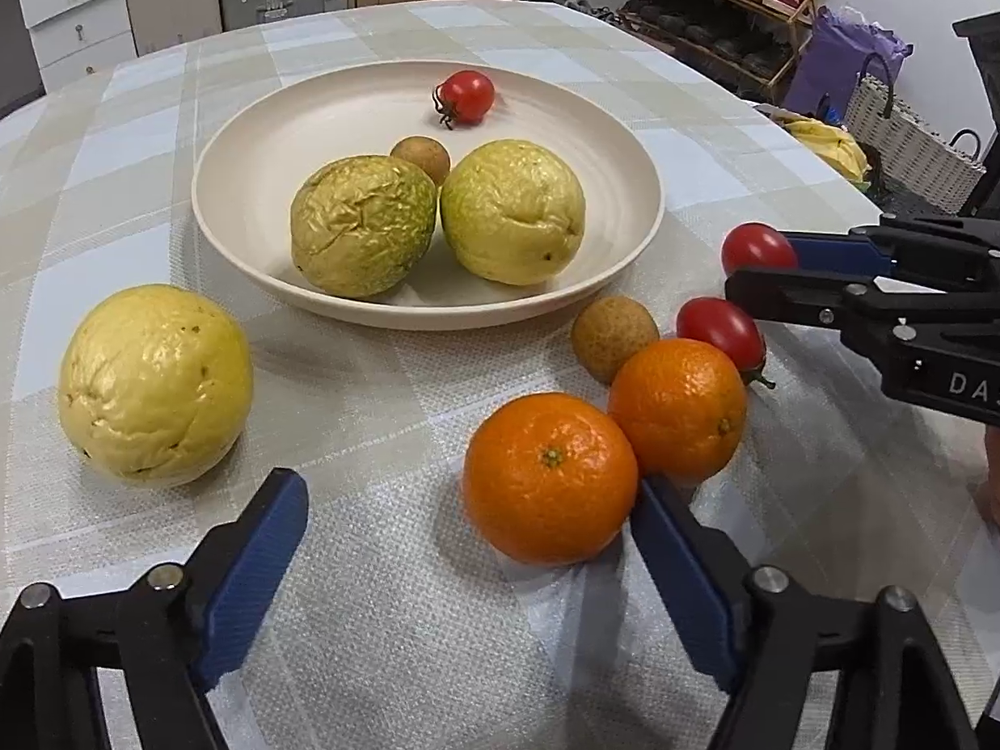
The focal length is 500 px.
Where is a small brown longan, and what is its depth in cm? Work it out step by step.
Position in the image: (617, 326)
Endpoints: (580, 362), (642, 305)
Apparent size = √((642 - 580)² + (362 - 305)²) = 84 px
True size ≈ 3.1 cm
Distance from the camera = focal length × true size / apparent size = 500 × 3.1 / 84 = 18.5 cm
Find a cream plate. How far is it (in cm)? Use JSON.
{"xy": [248, 176], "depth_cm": 23.8}
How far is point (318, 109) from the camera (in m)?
0.28
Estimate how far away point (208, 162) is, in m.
0.21
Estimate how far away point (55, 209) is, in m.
0.24
